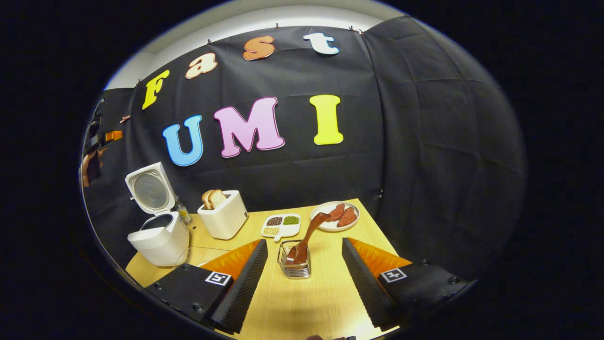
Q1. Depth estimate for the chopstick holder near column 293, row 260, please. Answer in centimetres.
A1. 31.0 centimetres

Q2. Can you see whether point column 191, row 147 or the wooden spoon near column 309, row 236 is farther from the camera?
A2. point column 191, row 147

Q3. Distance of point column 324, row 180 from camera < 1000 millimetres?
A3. yes

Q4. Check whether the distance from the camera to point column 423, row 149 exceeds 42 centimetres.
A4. yes

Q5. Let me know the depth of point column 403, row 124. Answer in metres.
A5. 0.613 metres

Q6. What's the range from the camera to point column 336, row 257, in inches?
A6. 14.7 inches

